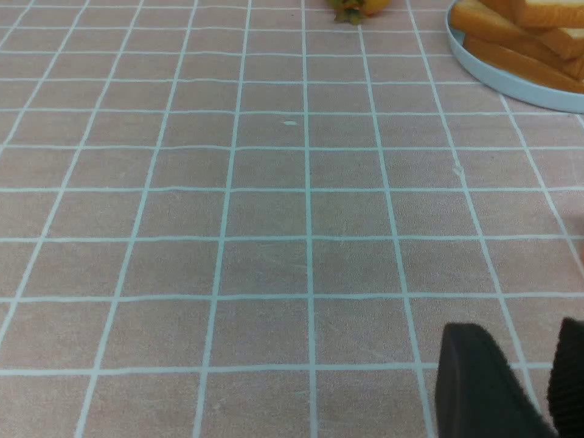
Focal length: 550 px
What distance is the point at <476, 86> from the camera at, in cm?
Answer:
around 46.0 cm
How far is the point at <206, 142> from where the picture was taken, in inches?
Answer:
around 16.2 in
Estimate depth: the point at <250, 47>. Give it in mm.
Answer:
around 529 mm
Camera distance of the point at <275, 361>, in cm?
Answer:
around 27.4 cm
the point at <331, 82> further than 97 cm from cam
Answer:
no
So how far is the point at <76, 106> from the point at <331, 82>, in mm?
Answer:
around 210 mm
